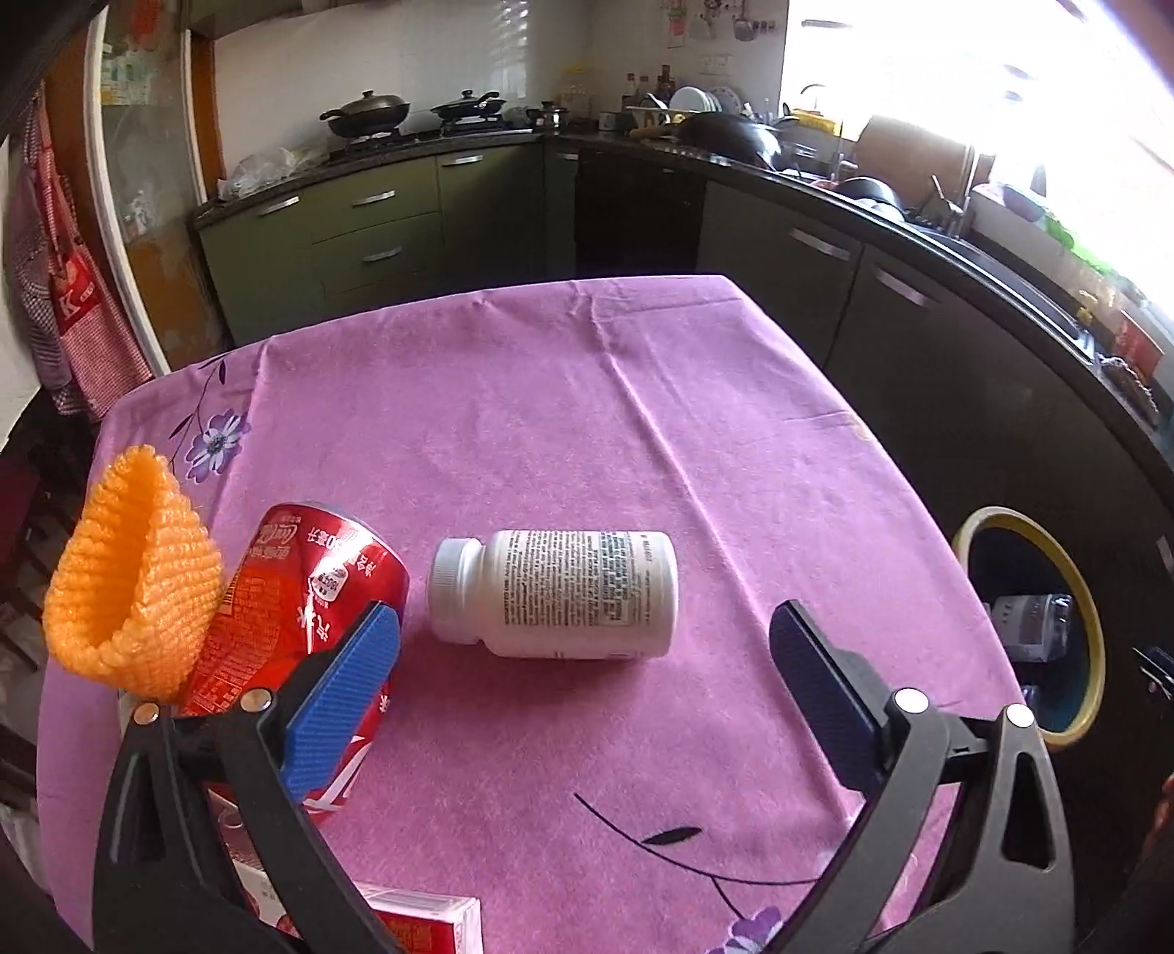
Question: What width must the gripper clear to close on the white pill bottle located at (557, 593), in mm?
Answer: About 43 mm

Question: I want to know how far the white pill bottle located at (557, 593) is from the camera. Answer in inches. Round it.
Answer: About 5 in

